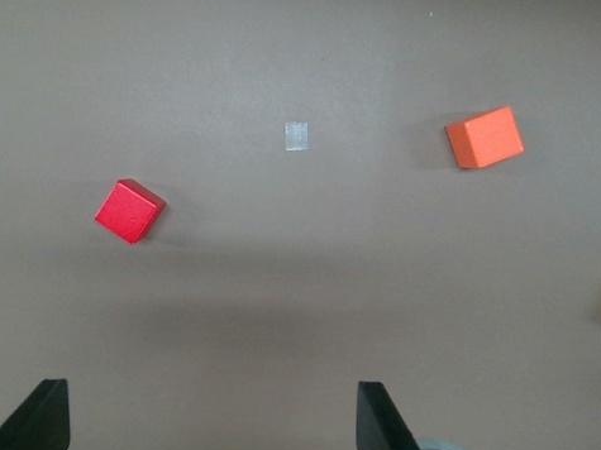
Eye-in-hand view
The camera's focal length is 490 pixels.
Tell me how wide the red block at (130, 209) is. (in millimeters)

Close to 51 millimeters.

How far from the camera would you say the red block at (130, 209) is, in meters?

The camera is 0.492 meters from the red block at (130, 209).

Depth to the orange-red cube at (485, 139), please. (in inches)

19.2 inches.

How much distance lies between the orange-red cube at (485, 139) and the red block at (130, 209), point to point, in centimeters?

It's about 36.2 centimeters.

